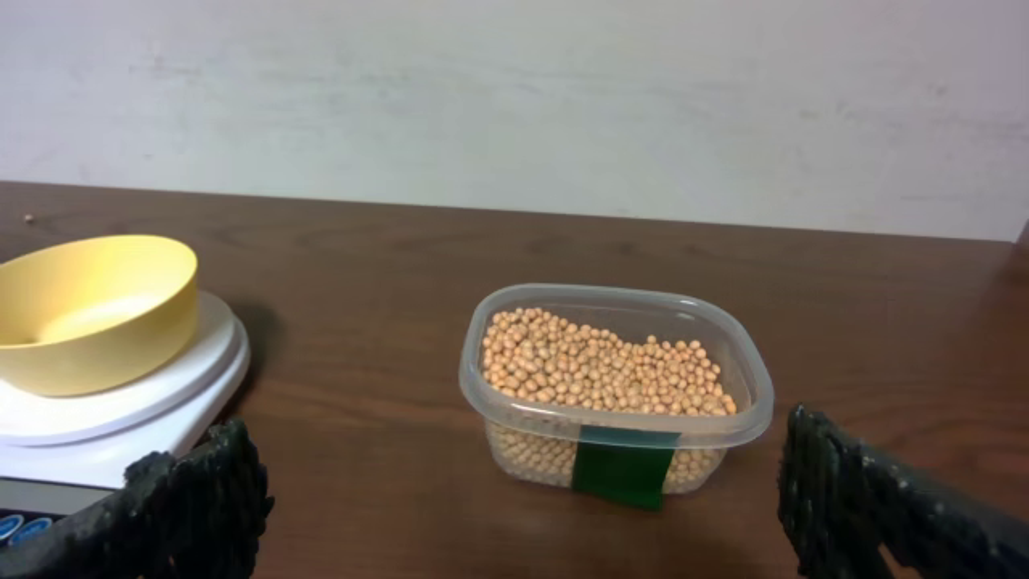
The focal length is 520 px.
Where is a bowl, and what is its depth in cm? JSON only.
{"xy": [89, 306], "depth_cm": 33.7}
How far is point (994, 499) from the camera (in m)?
0.291
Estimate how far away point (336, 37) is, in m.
0.534
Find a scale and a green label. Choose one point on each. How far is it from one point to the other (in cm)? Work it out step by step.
Scale: pixel (153, 394), depth ≈ 28.9 cm
Green label: pixel (624, 472), depth ≈ 26.4 cm
Difference across the image ≈ 26.0 cm
Depth difference = 28.9 - 26.4 = 2.5 cm
Straight-line distance = sqrt(difference across the image^2 + depth difference^2) = sqrt(26.0^2 + 2.5^2) = 26.1 cm
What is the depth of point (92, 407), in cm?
27.7
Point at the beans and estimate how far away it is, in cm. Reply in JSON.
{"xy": [598, 361], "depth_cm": 30.5}
